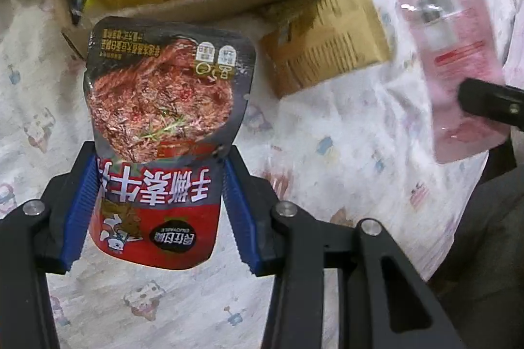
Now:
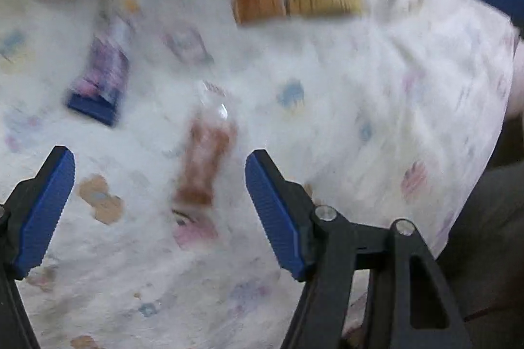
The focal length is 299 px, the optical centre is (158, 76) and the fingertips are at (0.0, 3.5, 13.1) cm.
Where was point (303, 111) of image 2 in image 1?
[335, 156]
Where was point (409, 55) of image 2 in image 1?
[407, 103]
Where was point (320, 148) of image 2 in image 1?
[348, 181]
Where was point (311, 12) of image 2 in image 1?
[333, 81]
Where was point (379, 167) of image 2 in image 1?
[392, 189]
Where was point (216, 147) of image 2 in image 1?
[281, 189]
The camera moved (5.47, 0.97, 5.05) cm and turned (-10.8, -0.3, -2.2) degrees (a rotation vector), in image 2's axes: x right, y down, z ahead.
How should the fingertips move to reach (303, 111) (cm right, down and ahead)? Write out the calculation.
Same point in image 1: (335, 156)
Lens distortion: too large to triangulate
Estimated depth ≈ 15.8 cm
Right of the camera ≈ 8.4 cm
Down from the camera ≈ 2.1 cm
From the fingertips = (right, down, depth) - fingertips = (8.4, 2.1, 15.8) - (0.0, 3.5, 13.1) = (8.4, -1.4, 2.7) cm
Would the fingertips close on that exact spot? no
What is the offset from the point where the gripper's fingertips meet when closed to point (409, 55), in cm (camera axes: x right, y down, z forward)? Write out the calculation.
Same point in image 1: (407, 103)
Lens distortion: too large to triangulate
Estimated depth ≈ 15.8 cm
Right of the camera ≈ 18.1 cm
Down from the camera ≈ -1.5 cm
From the fingertips = (right, down, depth) - fingertips = (18.1, -1.5, 15.8) - (0.0, 3.5, 13.1) = (18.1, -5.0, 2.7) cm
Would the fingertips close on that exact spot? no
